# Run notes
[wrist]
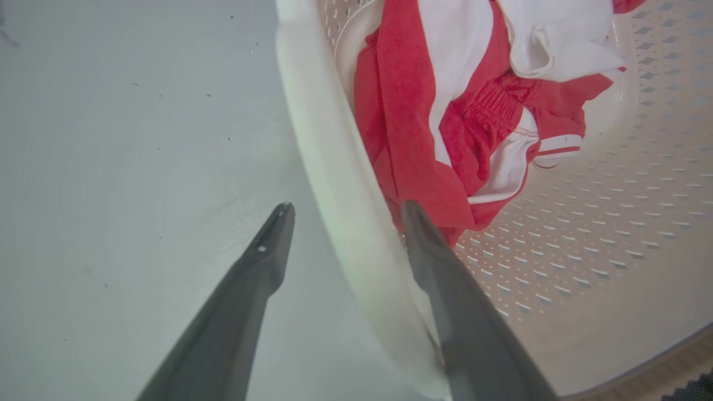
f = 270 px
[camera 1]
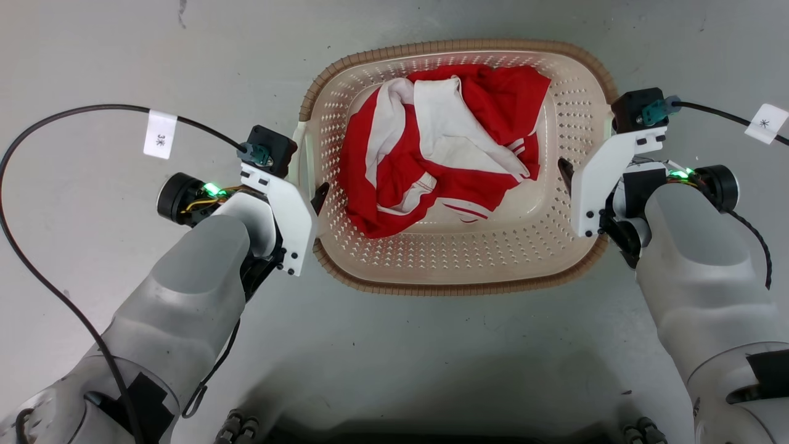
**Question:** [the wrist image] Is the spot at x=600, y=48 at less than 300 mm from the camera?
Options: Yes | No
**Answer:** Yes

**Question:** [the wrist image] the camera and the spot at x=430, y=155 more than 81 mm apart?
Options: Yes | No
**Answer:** Yes

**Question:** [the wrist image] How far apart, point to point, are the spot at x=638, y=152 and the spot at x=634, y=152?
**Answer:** 3 mm.

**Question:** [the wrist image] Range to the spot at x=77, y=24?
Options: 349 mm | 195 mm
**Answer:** 195 mm

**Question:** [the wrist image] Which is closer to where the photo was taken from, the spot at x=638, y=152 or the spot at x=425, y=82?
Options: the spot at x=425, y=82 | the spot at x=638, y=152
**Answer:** the spot at x=425, y=82

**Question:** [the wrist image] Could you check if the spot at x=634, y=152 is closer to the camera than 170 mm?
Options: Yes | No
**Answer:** No

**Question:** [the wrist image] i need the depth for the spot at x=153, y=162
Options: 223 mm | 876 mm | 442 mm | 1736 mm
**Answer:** 223 mm

